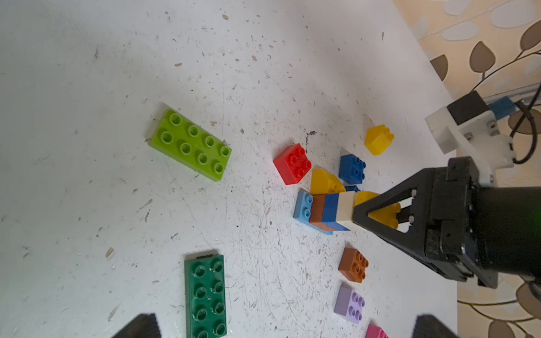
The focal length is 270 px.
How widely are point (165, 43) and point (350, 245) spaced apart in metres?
0.31

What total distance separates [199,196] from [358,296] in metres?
0.24

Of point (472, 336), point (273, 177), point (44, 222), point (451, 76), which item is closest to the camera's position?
point (44, 222)

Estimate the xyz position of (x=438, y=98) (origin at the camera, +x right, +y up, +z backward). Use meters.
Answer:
(0.452, 0.177, -0.689)

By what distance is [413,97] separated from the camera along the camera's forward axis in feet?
1.88

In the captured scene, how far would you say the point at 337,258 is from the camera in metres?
0.34

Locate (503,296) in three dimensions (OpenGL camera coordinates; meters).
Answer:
(0.574, -0.294, -0.604)

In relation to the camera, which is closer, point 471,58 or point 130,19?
point 130,19

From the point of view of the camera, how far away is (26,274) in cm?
16.2

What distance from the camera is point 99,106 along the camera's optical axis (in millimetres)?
197

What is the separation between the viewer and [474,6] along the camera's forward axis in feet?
1.81

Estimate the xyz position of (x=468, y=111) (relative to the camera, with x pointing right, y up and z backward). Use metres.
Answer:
(0.175, 0.047, -0.224)

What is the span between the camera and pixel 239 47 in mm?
283

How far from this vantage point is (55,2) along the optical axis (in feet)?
0.62

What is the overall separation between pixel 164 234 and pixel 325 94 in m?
0.27

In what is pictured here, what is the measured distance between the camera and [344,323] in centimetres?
33.7

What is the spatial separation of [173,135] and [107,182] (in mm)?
56

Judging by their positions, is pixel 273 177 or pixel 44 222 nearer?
pixel 44 222

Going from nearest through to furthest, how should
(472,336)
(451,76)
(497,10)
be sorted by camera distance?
(497,10), (472,336), (451,76)

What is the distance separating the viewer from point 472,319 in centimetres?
63.2

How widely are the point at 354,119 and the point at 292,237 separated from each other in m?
0.21

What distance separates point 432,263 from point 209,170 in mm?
193

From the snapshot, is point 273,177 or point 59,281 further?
point 273,177
